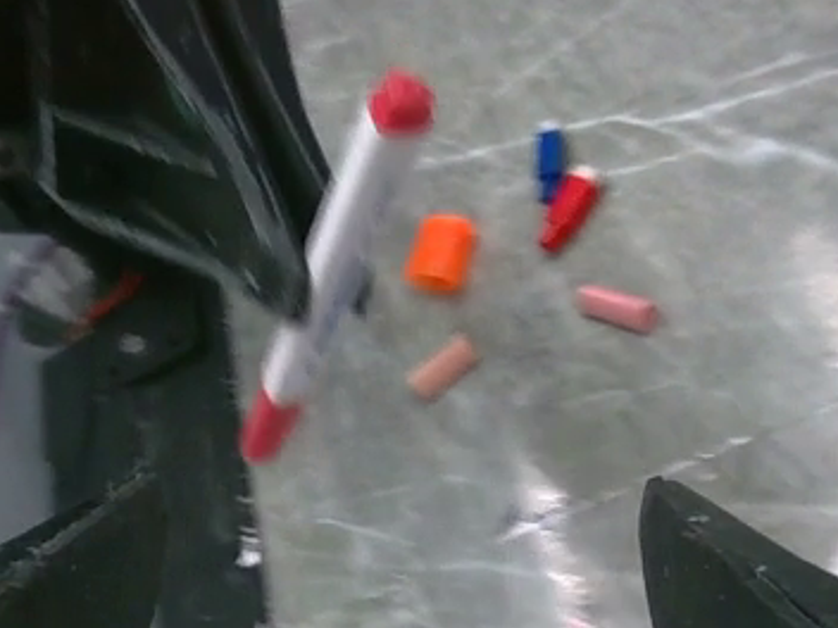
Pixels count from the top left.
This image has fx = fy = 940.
how much further does the gripper need to advance to be level with the slim white marker barrel at pixel (396, 122)
Answer:
Around 6.4 cm forward.
